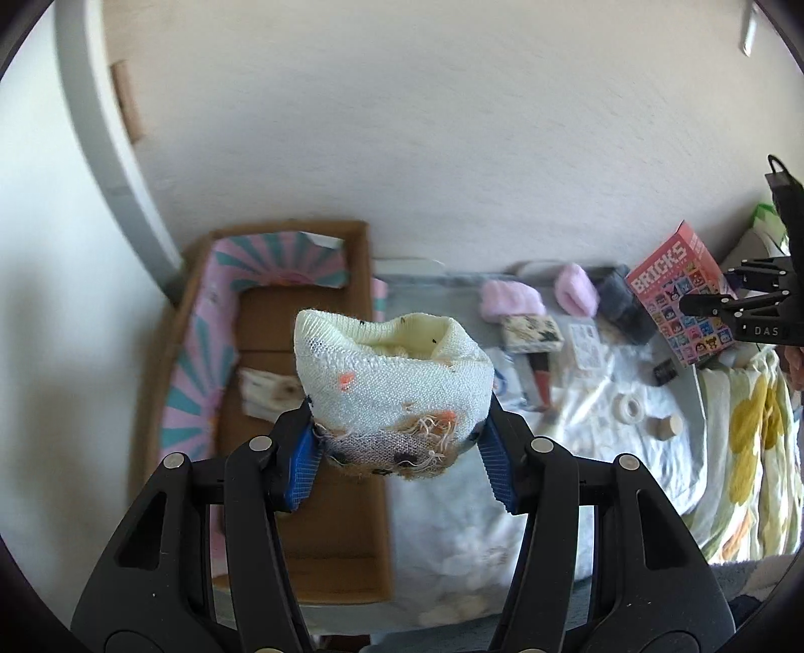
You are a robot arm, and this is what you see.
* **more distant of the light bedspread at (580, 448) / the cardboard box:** light bedspread
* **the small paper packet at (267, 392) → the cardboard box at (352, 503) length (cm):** 12.3
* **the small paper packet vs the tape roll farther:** tape roll
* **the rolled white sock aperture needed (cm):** 5.6
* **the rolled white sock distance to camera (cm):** 8.4
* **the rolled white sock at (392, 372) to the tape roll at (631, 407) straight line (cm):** 37.9
